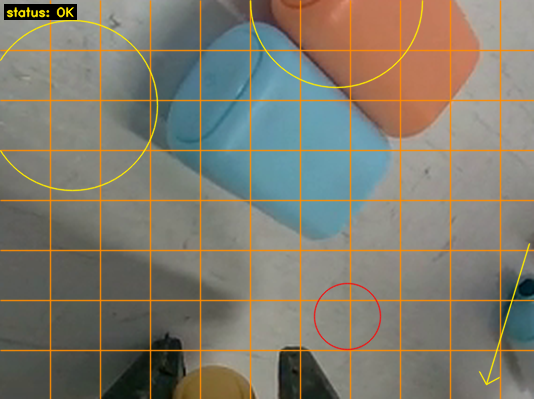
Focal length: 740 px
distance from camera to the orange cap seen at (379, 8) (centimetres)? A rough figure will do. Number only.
11
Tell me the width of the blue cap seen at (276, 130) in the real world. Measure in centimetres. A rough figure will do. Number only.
2
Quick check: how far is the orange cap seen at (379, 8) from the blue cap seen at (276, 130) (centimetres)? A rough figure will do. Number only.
2
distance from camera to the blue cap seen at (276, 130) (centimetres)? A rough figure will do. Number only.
11
